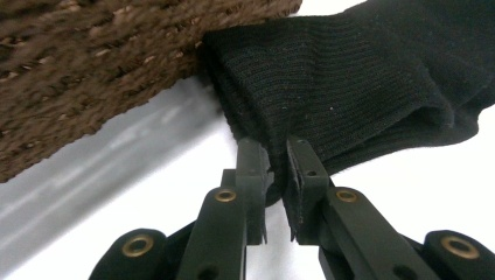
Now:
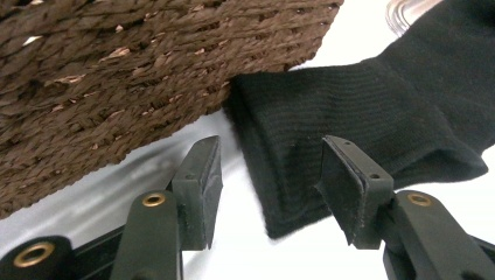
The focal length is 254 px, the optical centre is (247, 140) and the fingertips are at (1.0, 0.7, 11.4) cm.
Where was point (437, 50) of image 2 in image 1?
[426, 4]
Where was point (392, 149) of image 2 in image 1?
[376, 108]
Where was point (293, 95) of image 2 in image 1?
[276, 49]
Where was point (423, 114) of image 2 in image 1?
[409, 68]
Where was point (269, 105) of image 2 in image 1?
[250, 63]
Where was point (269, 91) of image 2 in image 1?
[247, 47]
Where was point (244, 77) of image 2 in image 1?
[215, 34]
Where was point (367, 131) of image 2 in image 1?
[348, 90]
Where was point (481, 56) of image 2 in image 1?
[475, 13]
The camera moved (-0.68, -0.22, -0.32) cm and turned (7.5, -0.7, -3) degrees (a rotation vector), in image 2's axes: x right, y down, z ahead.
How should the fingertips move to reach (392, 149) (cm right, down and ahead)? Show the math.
In image 1: (376, 108)
Lens distortion: small, but the point shifts too little to triangulate reliably
Estimated depth ≈ 11.5 cm
Right of the camera = (x − centre x) × depth ÷ focal length = (392 − 247) × 11.5 ÷ 254 = 6.6 cm
Down from the camera = (y − centre y) × depth ÷ focal length = (149 − 140) × 11.5 ÷ 254 = 0.4 cm
From the fingertips = (right, down, depth) − fingertips = (6.6, 0.4, 11.5) − (1.0, 0.7, 11.4) = (5.6, -0.3, 0.1) cm
Between the fingers? no
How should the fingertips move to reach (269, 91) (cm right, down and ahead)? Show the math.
In image 1: (247, 47)
Lens distortion: small
Corrected for the turn = (247, 47) rotated by (-7.5, 0.7, 3) degrees = (254, 83)
Disparity in x = 254 − 269 = -15 px
Pixels from centre = 254 − 247 = 7 px
Depth = (focal length × move right − pixels from centre × move ahead) ÷ disparity = (254 × (-0.68) − 7 × (-0.32)) ÷ (-15) = (-172.72 − (-2.24)) ÷ (-15) = -170.48 ÷ (-15) = 11.4 cm
Right of the camera = (x − centre x) × depth ÷ focal length = (269 − 247) × 11.4 ÷ 254 = 1.0 cm
Down from the camera = (y − centre y) × depth ÷ focal length = (91 − 140) × 11.4 ÷ 254 = -2.2 cm
From the fingertips = (right, down, depth) − fingertips = (1.0, -2.2, 11.4) − (1.0, 0.7, 11.4) = (0.0, -2.9, 0.0) cm
Between the fingers? no
